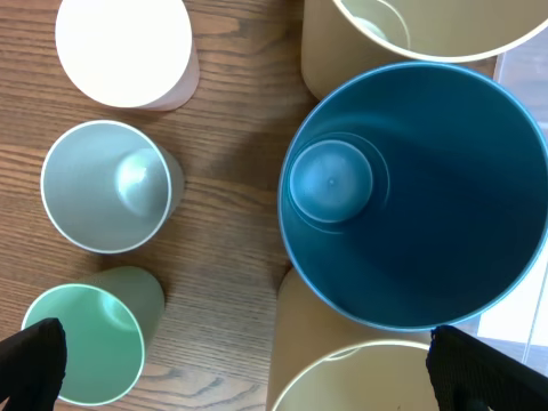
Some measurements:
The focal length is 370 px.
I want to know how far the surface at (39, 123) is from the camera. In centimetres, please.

~28 cm

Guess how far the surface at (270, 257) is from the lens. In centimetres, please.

~30 cm

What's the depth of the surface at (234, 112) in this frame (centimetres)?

~28 cm

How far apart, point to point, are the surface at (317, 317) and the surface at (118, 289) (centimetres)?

~13 cm

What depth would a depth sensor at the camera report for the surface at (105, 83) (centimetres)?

~20 cm

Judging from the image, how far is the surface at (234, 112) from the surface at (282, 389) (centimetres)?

~21 cm

